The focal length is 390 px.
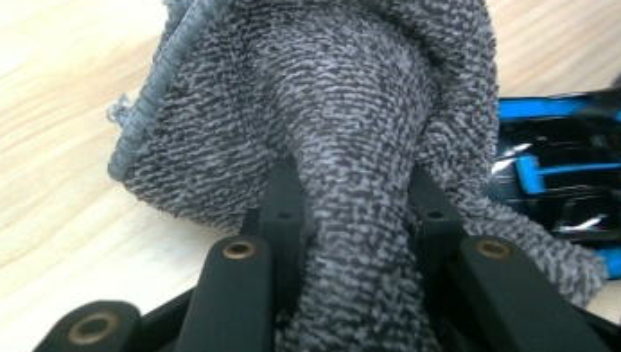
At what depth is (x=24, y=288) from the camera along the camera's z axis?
0.407 feet

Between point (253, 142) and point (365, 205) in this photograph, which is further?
point (253, 142)

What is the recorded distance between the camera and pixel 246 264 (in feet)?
0.212

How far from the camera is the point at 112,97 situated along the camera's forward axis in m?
0.148

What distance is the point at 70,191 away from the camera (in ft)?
0.444

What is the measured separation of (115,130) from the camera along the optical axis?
5.66 inches

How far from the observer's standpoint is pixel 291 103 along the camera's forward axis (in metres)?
0.086

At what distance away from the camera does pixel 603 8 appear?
0.183 metres

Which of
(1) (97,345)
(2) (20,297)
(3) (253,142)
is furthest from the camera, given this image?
(2) (20,297)

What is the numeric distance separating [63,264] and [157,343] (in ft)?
0.277

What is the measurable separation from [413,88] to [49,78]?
0.140m

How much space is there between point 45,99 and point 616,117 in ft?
0.667

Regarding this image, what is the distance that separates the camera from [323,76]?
8.4 cm

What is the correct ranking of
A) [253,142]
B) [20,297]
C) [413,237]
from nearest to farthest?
[413,237] < [253,142] < [20,297]

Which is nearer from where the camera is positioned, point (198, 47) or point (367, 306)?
point (367, 306)

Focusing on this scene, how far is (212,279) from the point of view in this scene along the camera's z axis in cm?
6.2

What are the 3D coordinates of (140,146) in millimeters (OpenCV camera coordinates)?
(-42, -7, 95)

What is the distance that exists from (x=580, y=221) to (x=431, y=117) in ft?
0.191

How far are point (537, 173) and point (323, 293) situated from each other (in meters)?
0.080

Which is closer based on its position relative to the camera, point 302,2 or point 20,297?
point 302,2

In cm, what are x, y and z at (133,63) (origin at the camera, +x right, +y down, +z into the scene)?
(-7.1, -4.5, 15.4)

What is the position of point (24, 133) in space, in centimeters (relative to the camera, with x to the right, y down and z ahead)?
(-10.5, -1.6, 14.0)

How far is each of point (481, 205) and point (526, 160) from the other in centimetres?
2.8
